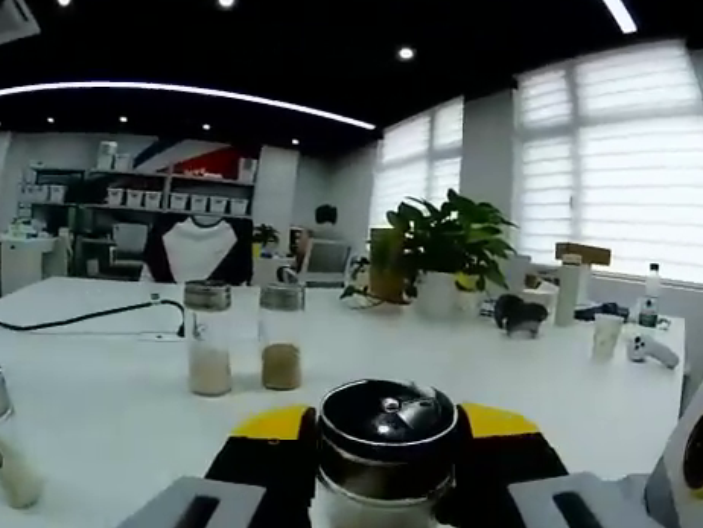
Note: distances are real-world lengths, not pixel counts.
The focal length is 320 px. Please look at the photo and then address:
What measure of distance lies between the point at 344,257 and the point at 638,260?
89.16 inches

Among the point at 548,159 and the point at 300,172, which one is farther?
the point at 300,172

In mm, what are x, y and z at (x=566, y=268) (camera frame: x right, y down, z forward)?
(642, 13, 801)

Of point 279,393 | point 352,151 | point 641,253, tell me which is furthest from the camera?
point 352,151

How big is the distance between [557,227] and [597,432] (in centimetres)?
218.8

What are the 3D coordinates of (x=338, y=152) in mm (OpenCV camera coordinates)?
(-261, -1987, 5496)

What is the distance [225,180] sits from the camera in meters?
4.63

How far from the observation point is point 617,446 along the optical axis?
19.7 cm

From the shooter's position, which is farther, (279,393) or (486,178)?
(486,178)

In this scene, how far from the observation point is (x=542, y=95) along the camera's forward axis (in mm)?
2040

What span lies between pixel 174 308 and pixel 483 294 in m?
0.78

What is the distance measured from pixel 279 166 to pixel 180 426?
5257mm

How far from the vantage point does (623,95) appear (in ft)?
4.57

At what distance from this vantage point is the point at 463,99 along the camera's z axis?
9.408 feet

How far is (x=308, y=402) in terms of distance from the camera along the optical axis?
1.078 ft

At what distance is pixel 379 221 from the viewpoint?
13.793 ft

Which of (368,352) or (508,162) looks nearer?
(368,352)

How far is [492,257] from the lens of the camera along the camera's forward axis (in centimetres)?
84.8

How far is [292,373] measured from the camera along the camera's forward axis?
35.9 centimetres

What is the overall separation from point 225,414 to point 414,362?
0.31 meters

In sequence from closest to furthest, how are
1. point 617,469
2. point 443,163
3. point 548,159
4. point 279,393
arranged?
point 617,469
point 279,393
point 548,159
point 443,163

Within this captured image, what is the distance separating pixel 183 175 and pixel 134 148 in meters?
1.14

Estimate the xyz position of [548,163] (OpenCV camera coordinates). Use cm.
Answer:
(150.3, -79.2, 204.2)
